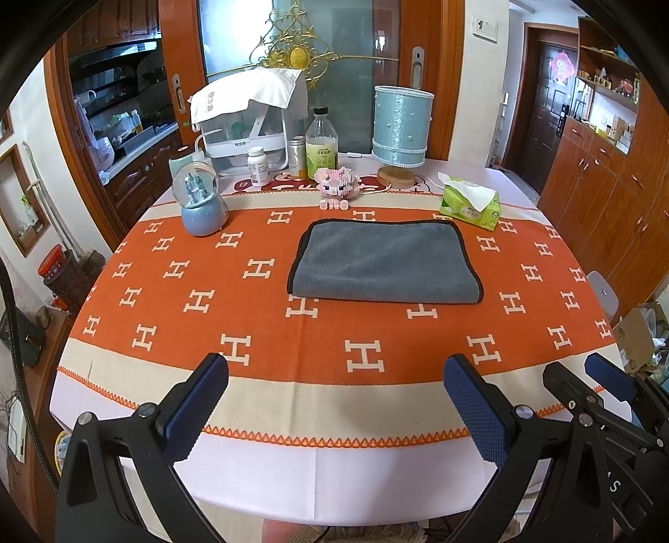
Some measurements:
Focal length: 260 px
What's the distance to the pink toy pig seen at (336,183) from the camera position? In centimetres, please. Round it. Approximately 49 centimetres.
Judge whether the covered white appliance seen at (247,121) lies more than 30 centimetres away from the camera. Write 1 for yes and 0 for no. 1
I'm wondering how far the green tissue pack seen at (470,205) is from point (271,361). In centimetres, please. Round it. Around 47 centimetres, point to point.
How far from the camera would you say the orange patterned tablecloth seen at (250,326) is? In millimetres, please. It's 347 millimetres away.
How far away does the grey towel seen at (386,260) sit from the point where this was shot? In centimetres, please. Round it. 40 centimetres.
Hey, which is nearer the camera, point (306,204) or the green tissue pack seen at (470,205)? the green tissue pack seen at (470,205)
